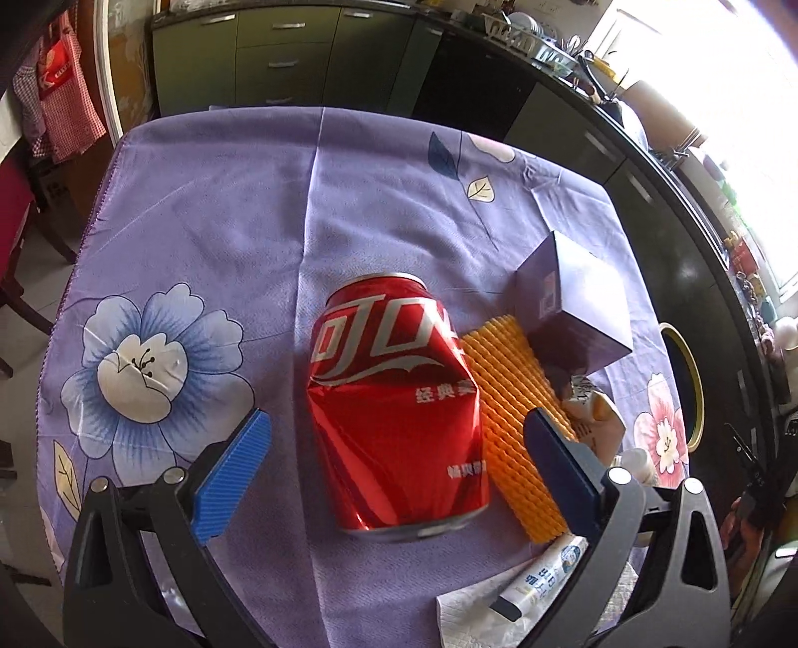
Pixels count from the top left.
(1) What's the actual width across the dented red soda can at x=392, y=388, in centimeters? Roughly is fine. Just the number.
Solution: 7
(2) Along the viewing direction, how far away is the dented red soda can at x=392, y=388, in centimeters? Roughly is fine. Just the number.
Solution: 12
